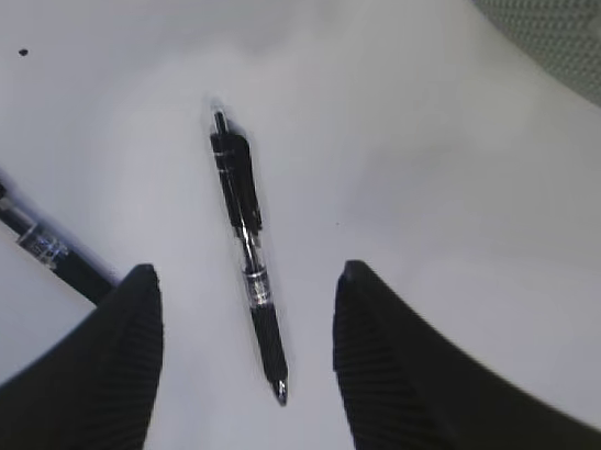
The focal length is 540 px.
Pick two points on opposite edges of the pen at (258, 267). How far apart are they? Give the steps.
Actual size ≈ 14.2 cm
Edge pixels: (222, 112), (287, 392)
Size in the image = √((287 − 222)² + (392 − 112)²) = 287 px
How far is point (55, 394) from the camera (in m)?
0.071
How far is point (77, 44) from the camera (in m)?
0.221
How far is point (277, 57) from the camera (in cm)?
24.0
